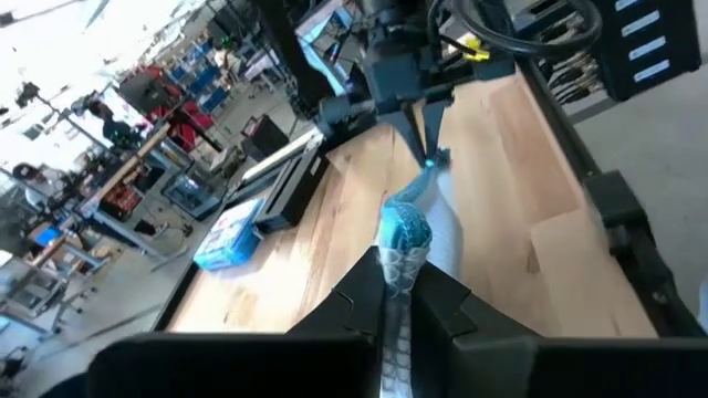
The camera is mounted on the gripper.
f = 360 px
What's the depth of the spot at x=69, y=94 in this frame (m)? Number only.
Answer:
3.85
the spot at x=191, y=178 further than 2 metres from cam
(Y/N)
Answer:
Y
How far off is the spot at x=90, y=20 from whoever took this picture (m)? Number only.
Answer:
4.20
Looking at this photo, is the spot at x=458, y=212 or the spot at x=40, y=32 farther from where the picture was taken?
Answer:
spot at x=40, y=32
